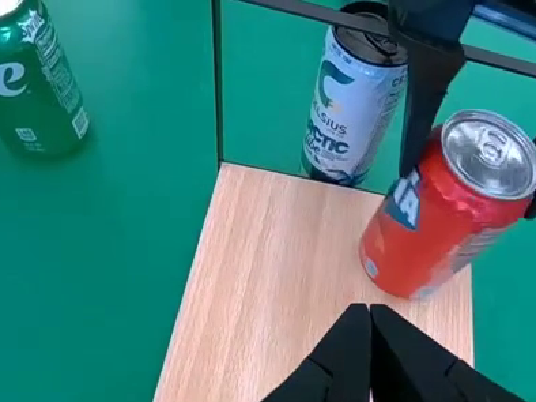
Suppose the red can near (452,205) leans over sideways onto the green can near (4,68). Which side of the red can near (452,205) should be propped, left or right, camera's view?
Left.
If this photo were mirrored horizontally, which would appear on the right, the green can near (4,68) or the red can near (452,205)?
The green can.
